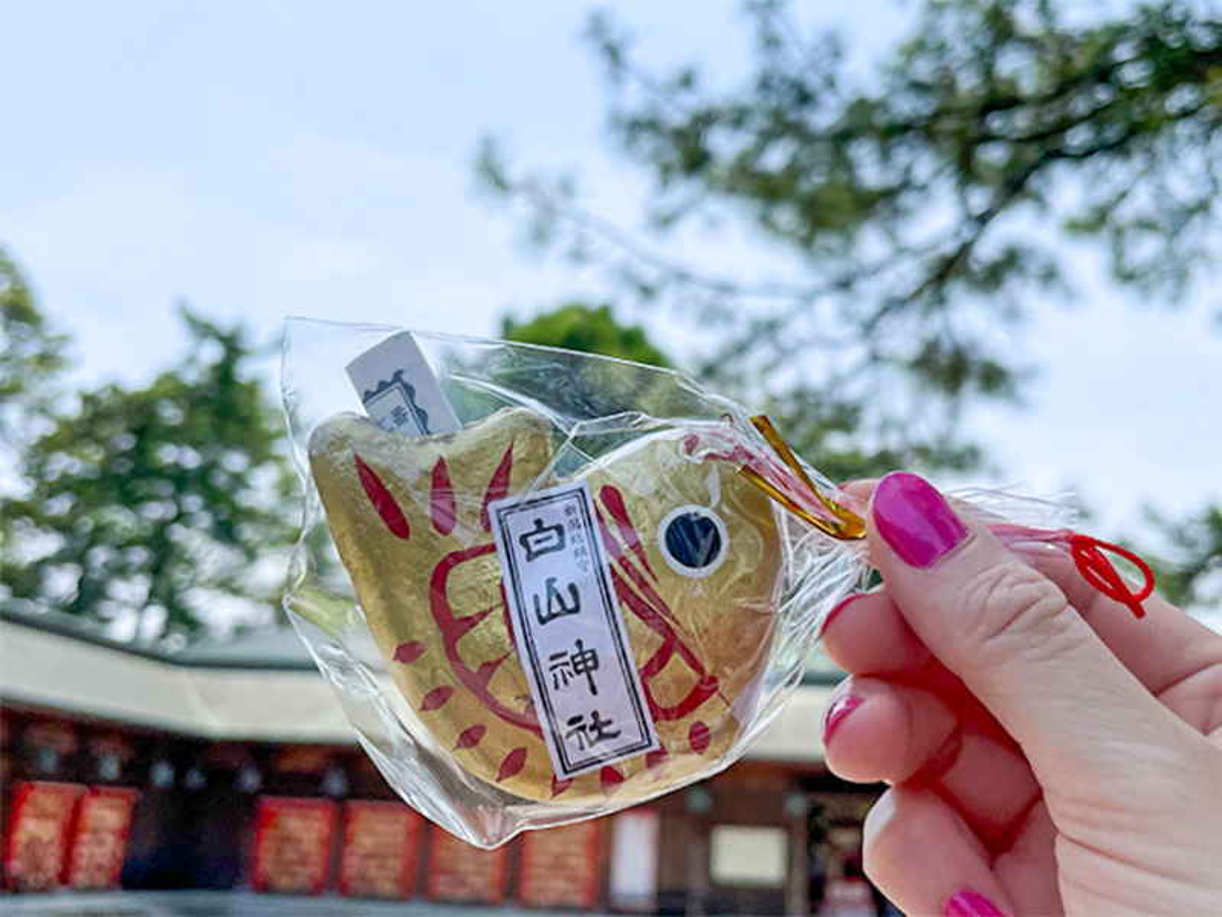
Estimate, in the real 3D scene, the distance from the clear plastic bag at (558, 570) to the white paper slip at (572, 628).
0.8 centimetres.

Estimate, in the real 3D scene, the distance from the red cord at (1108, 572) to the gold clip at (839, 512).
4.1 centimetres.

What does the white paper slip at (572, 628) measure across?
1.4 centimetres.

